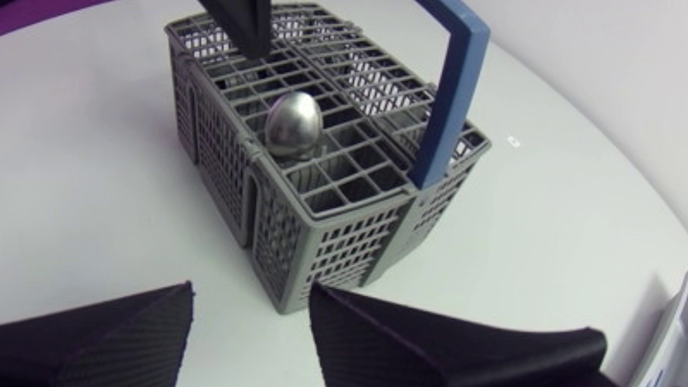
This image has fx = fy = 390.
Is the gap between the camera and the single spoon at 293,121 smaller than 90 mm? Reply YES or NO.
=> NO
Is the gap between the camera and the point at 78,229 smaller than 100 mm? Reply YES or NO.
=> NO
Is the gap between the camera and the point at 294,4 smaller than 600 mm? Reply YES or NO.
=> YES
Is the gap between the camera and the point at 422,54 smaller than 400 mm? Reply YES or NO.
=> NO
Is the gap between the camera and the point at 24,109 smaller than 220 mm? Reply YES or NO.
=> NO
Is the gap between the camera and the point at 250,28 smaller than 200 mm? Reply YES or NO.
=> YES
